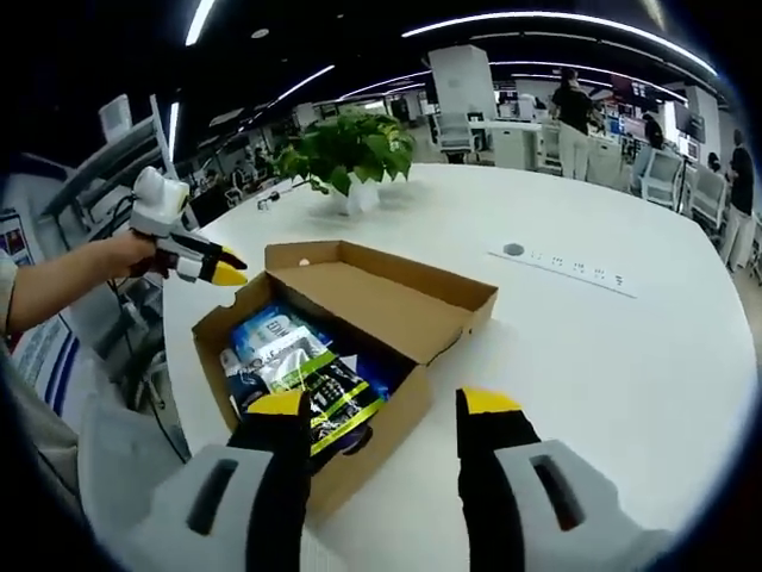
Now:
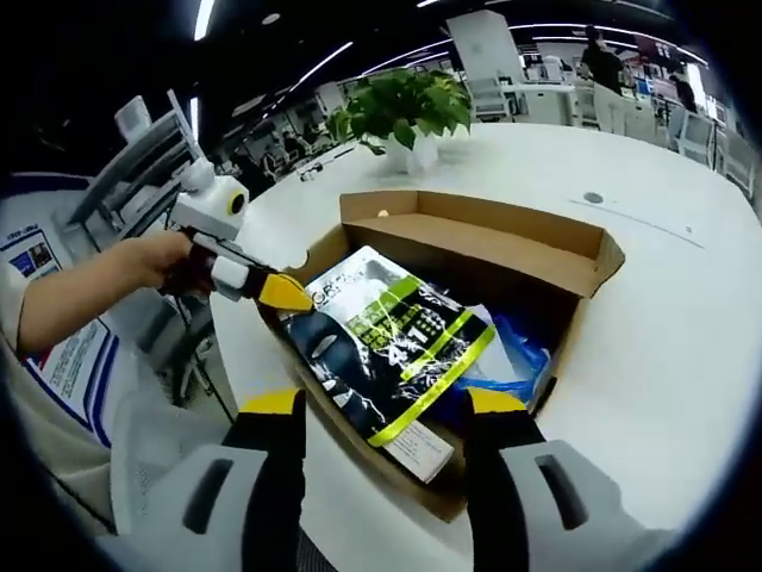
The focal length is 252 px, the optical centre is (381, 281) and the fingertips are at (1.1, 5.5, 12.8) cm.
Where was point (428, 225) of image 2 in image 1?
[336, 279]
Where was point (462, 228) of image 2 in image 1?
[369, 283]
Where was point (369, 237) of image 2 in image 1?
[286, 288]
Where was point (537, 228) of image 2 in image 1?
[438, 285]
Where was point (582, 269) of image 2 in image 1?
[450, 331]
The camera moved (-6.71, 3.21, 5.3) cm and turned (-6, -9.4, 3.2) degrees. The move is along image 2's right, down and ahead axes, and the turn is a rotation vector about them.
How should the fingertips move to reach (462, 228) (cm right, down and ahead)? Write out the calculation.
In image 1: (369, 283)
Lens distortion: too large to triangulate
Depth ≈ 31.5 cm
Right of the camera ≈ 10.6 cm
Down from the camera ≈ -7.1 cm
Offset = (right, down, depth) - fingertips = (10.6, -7.1, 31.5) - (1.1, 5.5, 12.8) = (9.5, -12.6, 18.7) cm
Would closing now pinch that exact spot? no
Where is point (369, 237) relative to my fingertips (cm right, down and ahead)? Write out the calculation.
In image 1: (286, 288)
Lens distortion: too large to triangulate
Depth ≈ 29.5 cm
Right of the camera = (x - centre x) * depth / focal length = (369 - 381) * 29.5 / 252 = -1.4 cm
Down from the camera = (y - centre y) * depth / focal length = (237 - 281) * 29.5 / 252 = -5.2 cm
Offset = (right, down, depth) - fingertips = (-1.4, -5.2, 29.5) - (1.1, 5.5, 12.8) = (-2.5, -10.7, 16.7) cm
Would closing now pinch that exact spot? no
